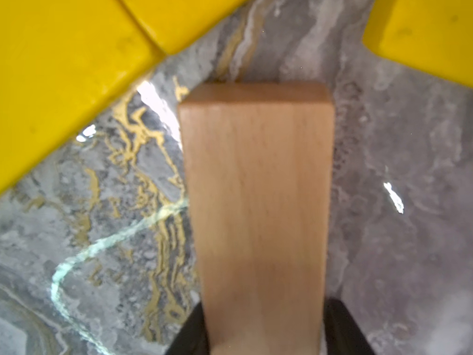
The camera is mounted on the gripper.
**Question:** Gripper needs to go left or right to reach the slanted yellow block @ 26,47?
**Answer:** I'm going with left.

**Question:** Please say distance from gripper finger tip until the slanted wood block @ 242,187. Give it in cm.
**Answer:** My estimate: 5.3 centimetres.

